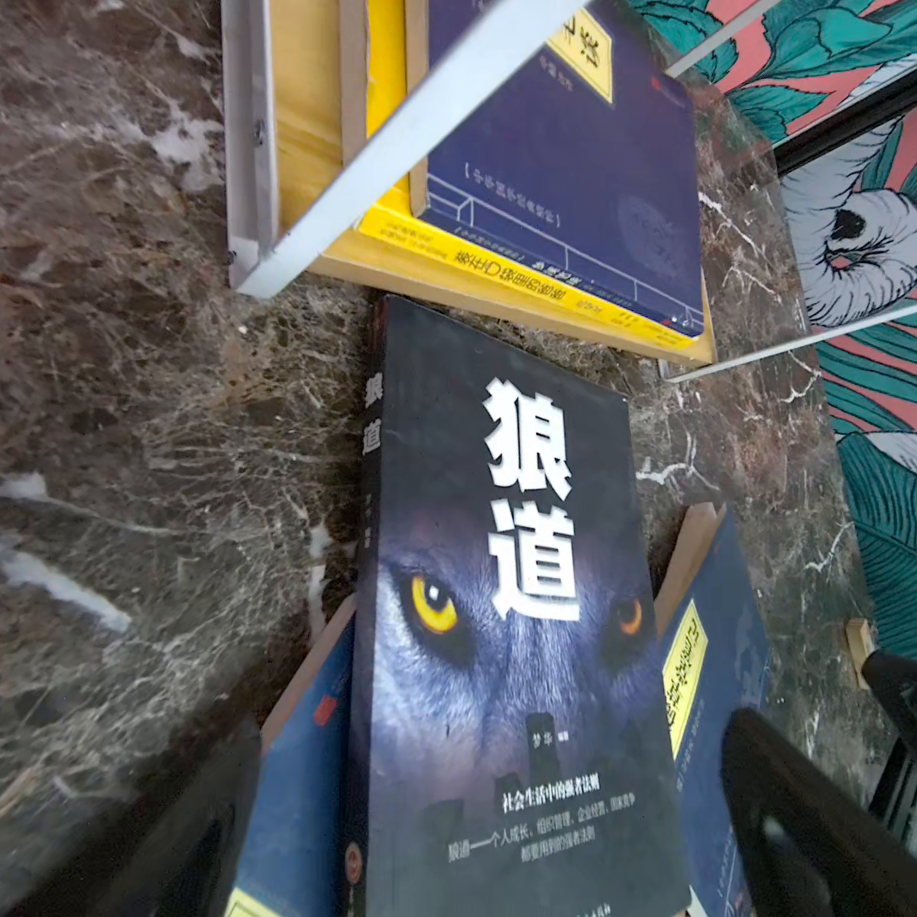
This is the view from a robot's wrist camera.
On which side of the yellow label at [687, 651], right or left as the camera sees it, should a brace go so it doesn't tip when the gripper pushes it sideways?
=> right
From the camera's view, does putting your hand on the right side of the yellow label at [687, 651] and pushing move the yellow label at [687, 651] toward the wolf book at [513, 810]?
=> yes
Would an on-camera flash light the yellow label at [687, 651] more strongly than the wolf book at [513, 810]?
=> no
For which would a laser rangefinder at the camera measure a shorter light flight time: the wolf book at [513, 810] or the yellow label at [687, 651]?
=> the wolf book
